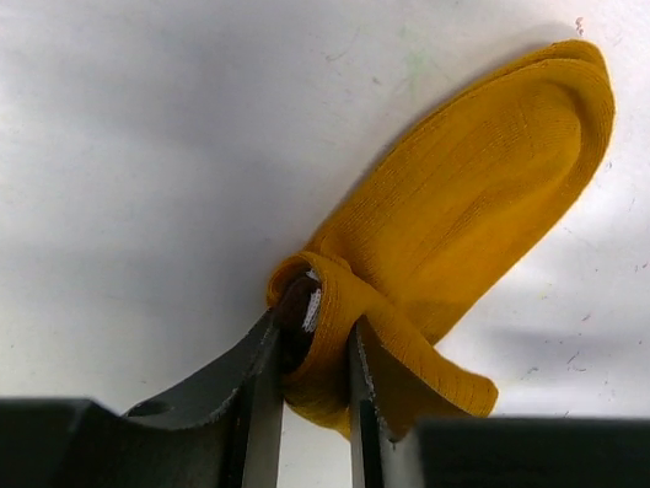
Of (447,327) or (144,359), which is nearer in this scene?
(144,359)

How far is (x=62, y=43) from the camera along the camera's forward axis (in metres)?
0.10

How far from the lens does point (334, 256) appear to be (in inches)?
5.86

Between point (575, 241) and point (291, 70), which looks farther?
point (575, 241)

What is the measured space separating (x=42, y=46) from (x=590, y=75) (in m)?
0.15

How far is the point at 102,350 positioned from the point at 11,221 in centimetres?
4.4

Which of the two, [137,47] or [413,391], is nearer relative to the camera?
[413,391]

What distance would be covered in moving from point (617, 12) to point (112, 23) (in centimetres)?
15.7

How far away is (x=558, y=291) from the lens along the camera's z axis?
0.22 metres

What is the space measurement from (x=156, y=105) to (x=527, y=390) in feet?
0.75

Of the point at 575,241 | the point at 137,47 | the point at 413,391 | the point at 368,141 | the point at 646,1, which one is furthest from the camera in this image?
the point at 575,241

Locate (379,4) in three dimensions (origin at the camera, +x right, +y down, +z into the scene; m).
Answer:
(0.014, -0.062, 0.127)

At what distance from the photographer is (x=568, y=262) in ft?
0.70

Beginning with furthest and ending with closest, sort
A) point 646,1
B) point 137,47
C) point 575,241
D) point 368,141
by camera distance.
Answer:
point 575,241 → point 646,1 → point 368,141 → point 137,47

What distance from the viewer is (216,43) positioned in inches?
4.53

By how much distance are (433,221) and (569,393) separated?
184 mm

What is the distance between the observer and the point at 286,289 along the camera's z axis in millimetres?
147

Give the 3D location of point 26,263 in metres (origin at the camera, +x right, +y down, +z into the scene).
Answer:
(-0.073, 0.005, 0.119)

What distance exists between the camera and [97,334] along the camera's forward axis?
0.442 feet

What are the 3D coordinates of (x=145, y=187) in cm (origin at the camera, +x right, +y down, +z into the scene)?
(-4.5, -1.4, 12.3)

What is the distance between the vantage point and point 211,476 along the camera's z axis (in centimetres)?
6.3

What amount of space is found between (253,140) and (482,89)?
0.232 ft

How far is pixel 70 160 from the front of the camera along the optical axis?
11.3 centimetres
